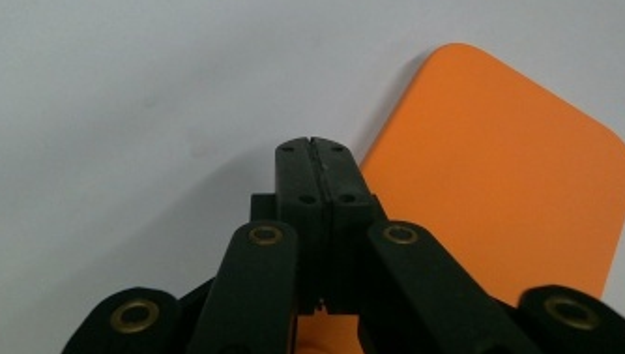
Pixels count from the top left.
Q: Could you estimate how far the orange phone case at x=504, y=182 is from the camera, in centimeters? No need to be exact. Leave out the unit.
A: 12
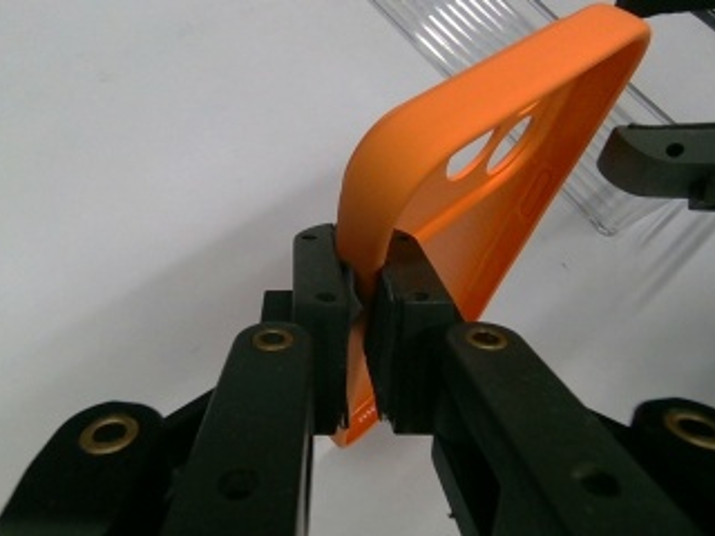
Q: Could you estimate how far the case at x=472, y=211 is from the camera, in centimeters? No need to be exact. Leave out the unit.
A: 13
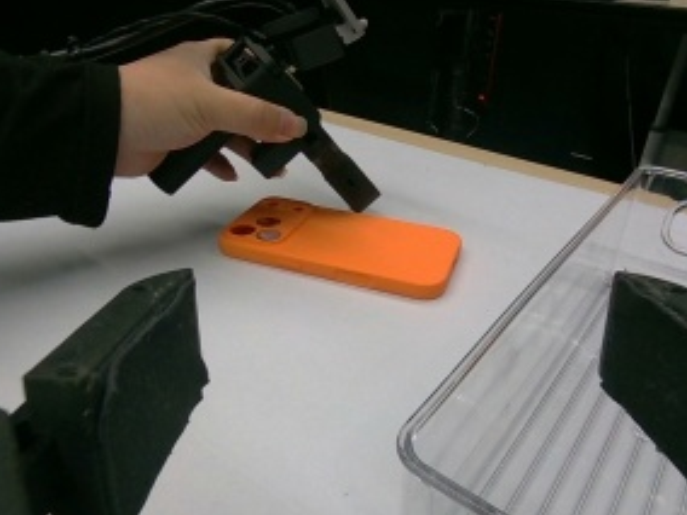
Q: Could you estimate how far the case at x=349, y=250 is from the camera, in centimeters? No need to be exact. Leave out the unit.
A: 33
